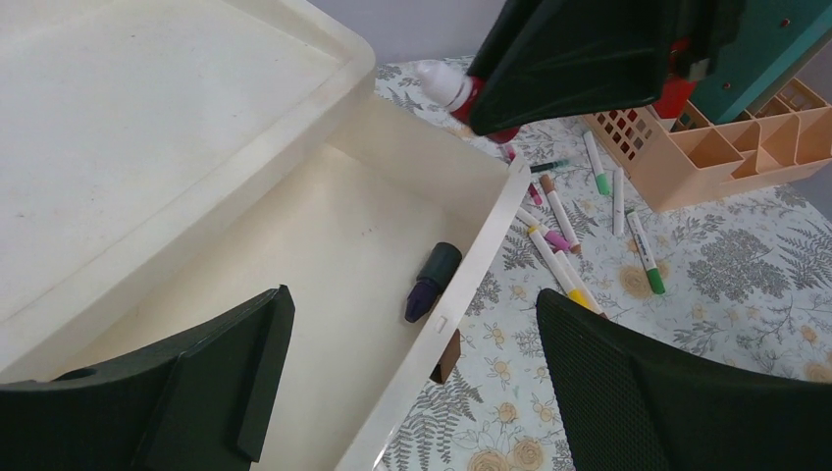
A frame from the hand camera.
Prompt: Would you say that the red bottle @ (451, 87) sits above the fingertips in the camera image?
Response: yes

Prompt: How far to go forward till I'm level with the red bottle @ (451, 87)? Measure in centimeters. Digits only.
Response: 8.8

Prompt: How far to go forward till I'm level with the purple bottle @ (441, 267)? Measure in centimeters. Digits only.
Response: 8.1

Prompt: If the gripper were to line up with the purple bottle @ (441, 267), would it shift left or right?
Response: right

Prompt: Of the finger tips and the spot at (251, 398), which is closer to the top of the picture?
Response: the finger tips

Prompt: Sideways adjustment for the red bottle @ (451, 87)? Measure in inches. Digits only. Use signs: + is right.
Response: 0.7

